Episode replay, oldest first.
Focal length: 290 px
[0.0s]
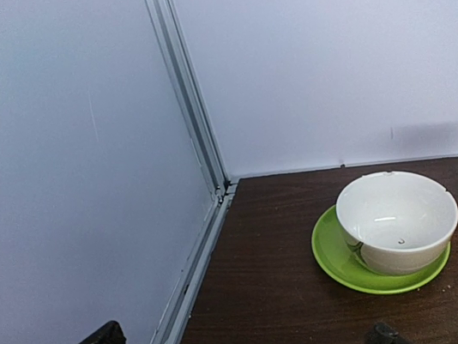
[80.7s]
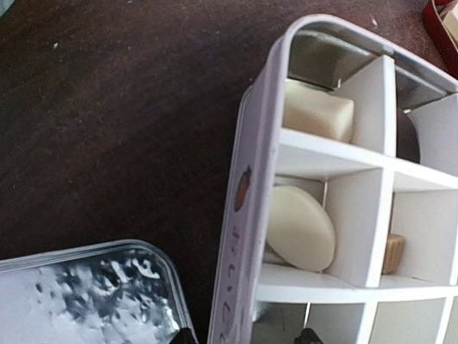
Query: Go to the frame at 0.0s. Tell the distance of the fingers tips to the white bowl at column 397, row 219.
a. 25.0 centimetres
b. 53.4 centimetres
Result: a
